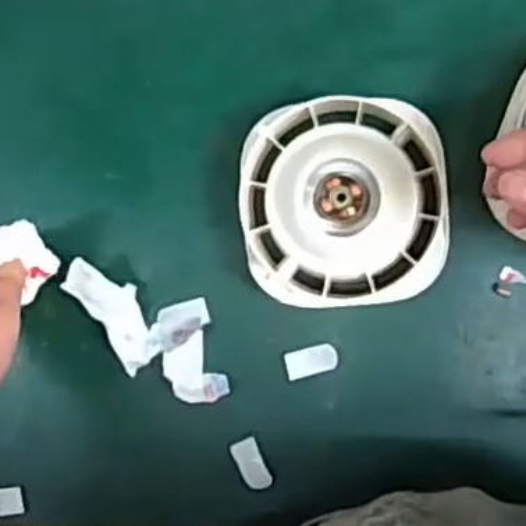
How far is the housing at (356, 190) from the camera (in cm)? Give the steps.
Endpoints: (237, 202), (449, 202)
Actual span ≈ 14.0 cm
Span in pixels = 449 − 237 = 212 px
Focal length ≈ 870 px
Depth = focal length × actual span ÷ span in pixels = 870 × 14.0 ÷ 212 = 57.5 cm
